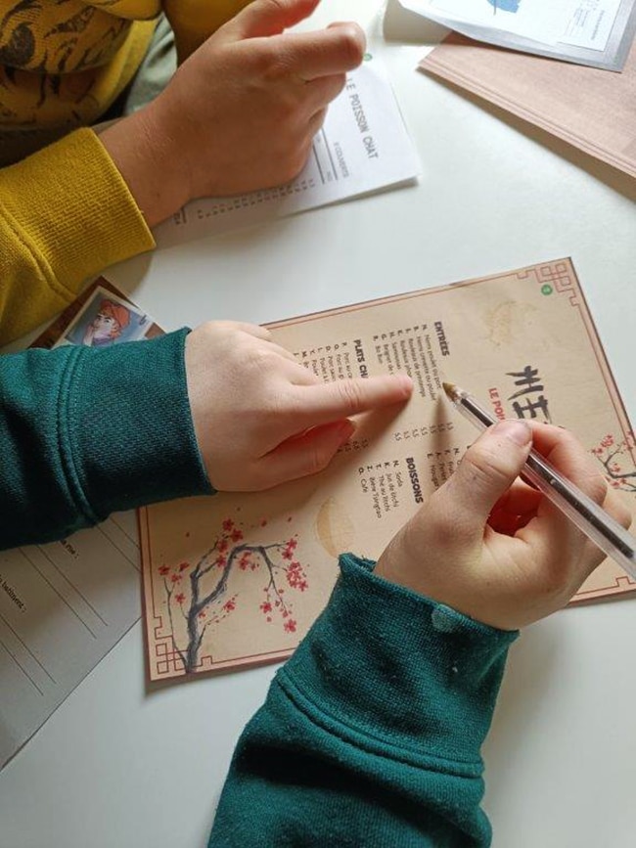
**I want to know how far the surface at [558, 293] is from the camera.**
About 69.9 cm.

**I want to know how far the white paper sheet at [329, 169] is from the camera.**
About 75.8 cm.

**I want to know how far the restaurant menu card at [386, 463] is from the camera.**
About 68.3 cm.

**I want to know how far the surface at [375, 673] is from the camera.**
About 60.3 cm.

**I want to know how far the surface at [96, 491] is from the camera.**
About 67.3 cm.

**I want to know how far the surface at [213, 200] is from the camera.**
About 76.7 cm.

